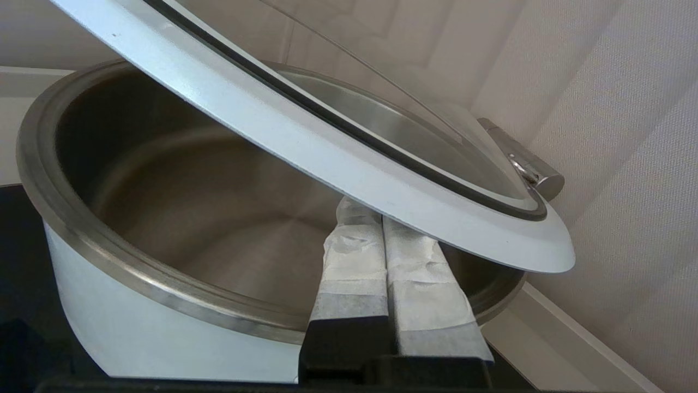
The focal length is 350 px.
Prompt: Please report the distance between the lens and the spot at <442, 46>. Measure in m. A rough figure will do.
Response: 0.39 m

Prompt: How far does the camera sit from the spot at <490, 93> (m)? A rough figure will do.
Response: 0.36 m

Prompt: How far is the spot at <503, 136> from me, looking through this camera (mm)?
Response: 327 mm

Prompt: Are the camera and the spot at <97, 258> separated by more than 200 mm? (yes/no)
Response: no

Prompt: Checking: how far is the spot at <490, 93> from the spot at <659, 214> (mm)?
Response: 178 mm

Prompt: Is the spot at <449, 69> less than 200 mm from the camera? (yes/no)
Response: no

